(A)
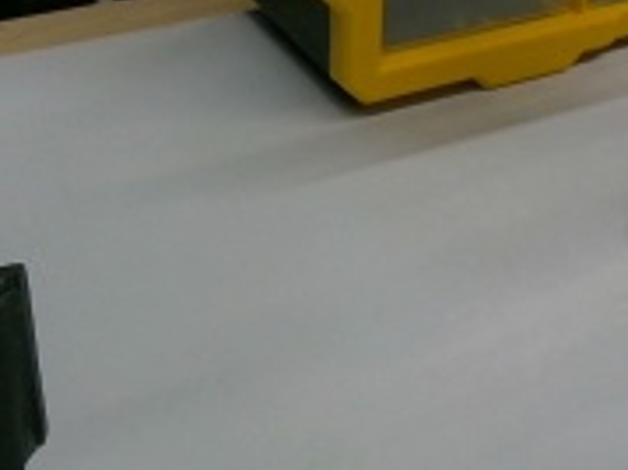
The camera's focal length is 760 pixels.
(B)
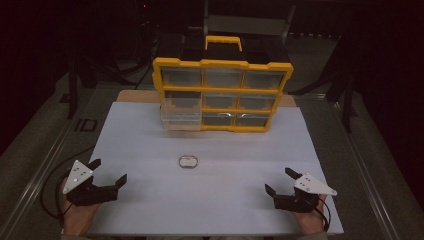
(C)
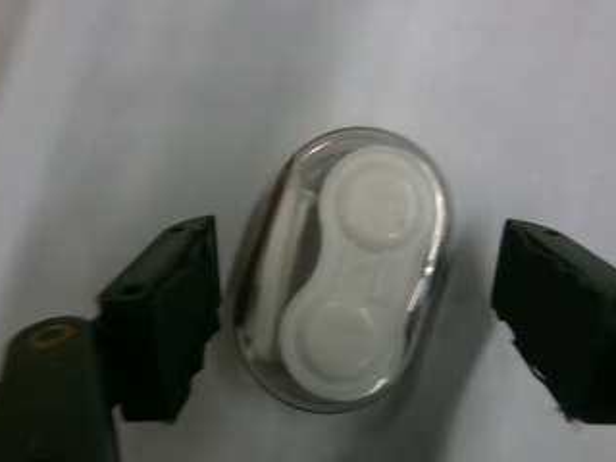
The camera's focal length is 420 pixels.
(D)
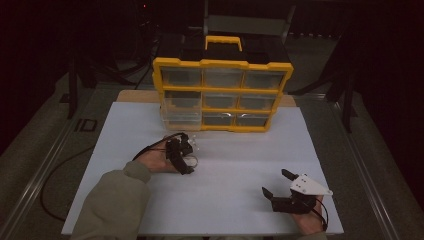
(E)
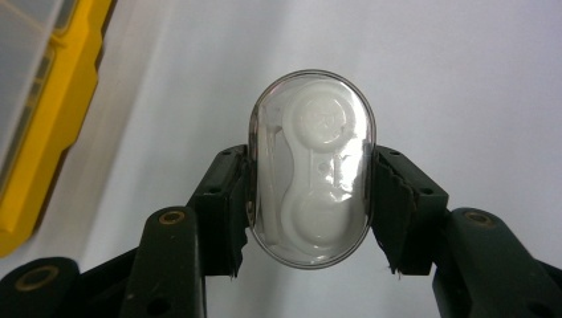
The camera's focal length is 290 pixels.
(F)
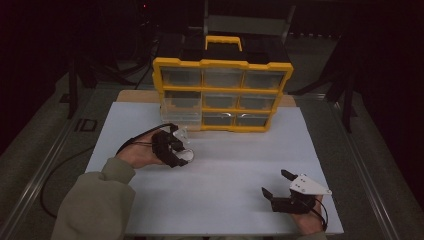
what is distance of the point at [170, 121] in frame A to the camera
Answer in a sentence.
Along the camera's viewing axis, the point at [170, 121] in frame A is 35.5 centimeters out.
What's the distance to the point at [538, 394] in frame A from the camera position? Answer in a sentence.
The estimated depth of the point at [538, 394] in frame A from the camera is 22.7 centimeters.
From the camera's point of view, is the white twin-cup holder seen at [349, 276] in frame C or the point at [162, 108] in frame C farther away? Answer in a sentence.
Of the pair the point at [162, 108] in frame C and the white twin-cup holder seen at [349, 276] in frame C, the one farther out is the point at [162, 108] in frame C.
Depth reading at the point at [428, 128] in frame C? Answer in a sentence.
The range from the camera to the point at [428, 128] in frame C is 10.9 centimeters.
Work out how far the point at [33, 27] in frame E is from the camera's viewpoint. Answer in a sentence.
The range from the camera to the point at [33, 27] in frame E is 16.9 centimeters.
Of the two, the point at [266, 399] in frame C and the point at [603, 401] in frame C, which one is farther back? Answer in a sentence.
Of the point at [266, 399] in frame C and the point at [603, 401] in frame C, the one with the larger depth is the point at [266, 399] in frame C.
